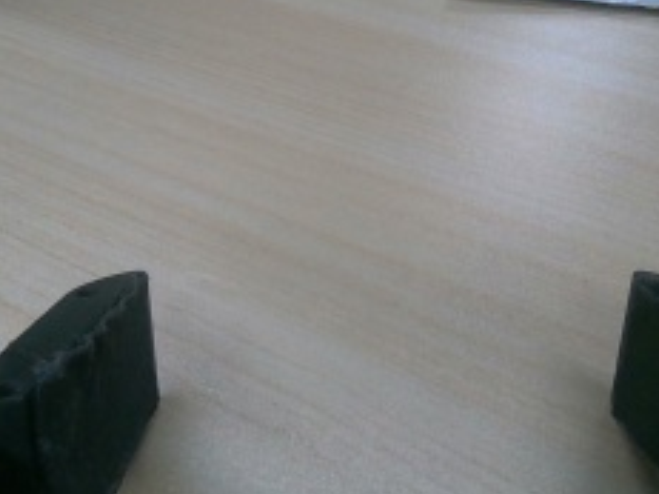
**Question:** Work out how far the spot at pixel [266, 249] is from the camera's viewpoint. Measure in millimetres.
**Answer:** Depth: 125 millimetres.

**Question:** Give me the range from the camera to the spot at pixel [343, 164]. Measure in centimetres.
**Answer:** Roughly 14.1 centimetres.

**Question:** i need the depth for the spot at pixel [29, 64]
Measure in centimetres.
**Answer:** It's roughly 16.6 centimetres from the lens.

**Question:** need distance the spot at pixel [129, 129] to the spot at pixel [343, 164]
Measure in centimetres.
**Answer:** 5.2 centimetres

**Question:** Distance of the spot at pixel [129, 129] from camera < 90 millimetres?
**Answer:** no

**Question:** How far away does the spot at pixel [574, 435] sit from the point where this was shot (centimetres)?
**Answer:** Somewhere near 10.1 centimetres.

